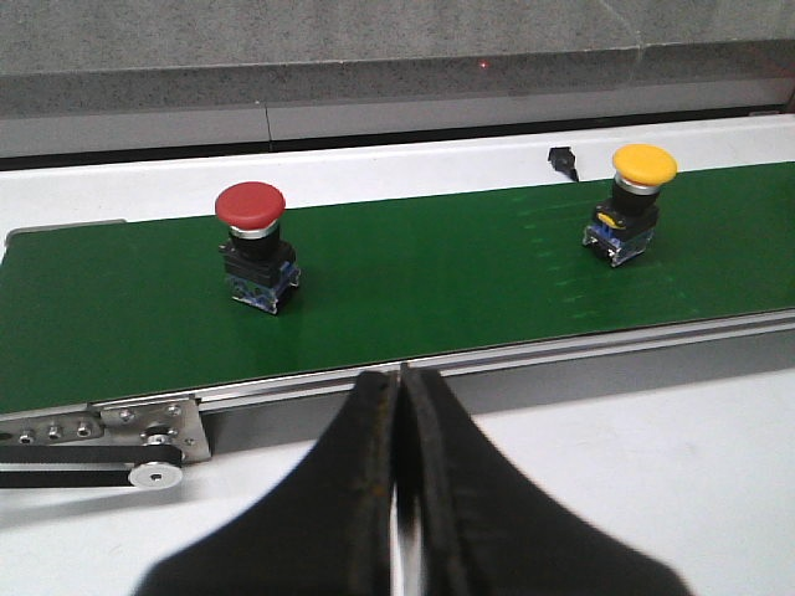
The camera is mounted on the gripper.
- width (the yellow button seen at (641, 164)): 3.7 cm
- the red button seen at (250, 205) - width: 3.7 cm
